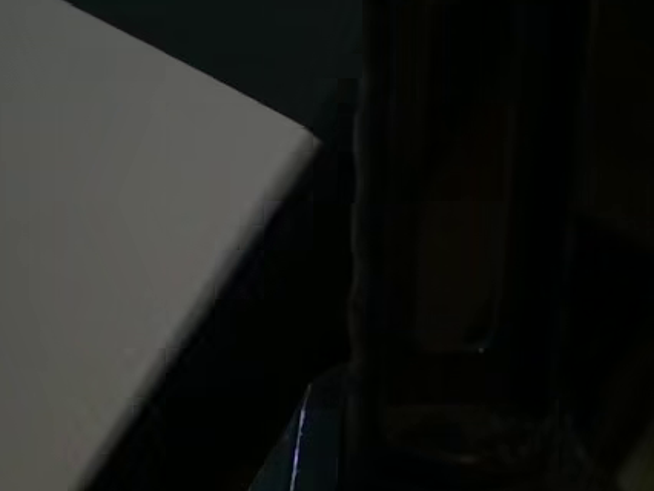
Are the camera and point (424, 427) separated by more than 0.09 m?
No

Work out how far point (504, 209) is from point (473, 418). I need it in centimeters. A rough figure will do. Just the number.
2

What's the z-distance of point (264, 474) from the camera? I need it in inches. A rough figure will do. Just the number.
3

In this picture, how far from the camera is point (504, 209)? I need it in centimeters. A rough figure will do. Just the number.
7

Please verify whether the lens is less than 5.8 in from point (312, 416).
Yes

